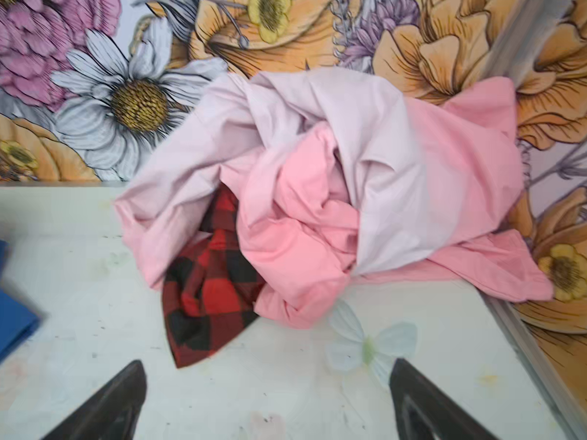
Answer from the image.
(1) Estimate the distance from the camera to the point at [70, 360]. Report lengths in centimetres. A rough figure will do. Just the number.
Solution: 24
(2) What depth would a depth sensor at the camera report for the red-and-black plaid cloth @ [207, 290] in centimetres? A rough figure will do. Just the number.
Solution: 27
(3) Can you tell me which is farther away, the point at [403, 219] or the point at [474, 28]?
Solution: point at [474, 28]
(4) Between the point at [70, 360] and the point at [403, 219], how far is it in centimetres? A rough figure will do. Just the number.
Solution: 38
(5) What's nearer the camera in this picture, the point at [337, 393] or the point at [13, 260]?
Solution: point at [337, 393]
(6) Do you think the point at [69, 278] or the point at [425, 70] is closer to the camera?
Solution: point at [69, 278]
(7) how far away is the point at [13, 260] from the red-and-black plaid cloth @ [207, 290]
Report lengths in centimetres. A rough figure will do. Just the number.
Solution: 32
